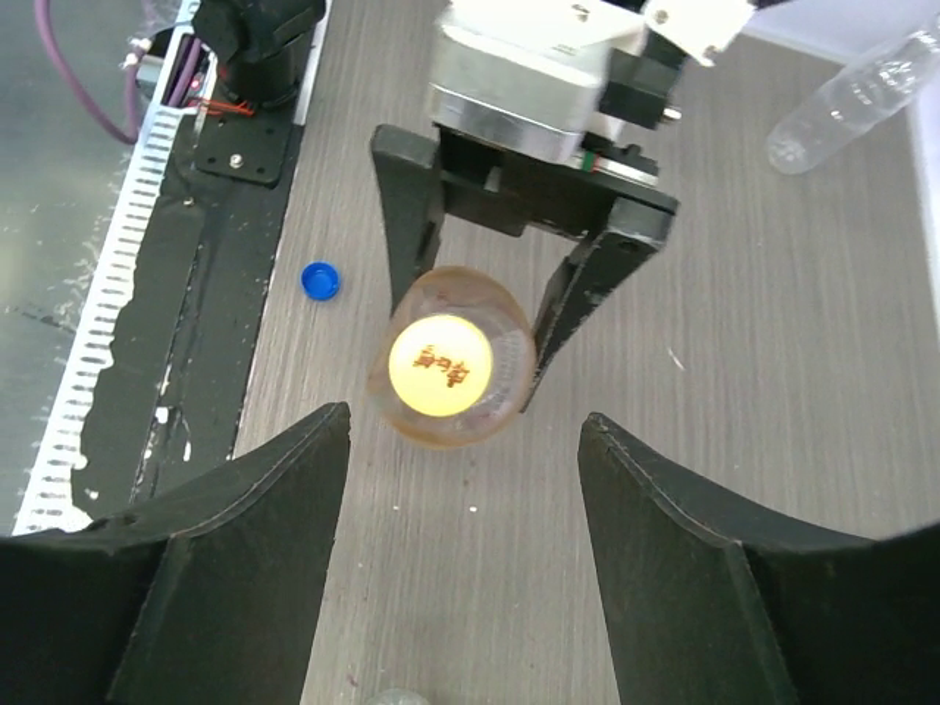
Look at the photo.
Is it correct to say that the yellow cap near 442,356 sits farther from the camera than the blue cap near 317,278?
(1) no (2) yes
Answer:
(1)
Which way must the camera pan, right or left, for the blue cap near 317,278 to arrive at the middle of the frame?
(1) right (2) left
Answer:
(2)
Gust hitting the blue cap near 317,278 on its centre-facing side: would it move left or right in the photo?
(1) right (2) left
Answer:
(2)
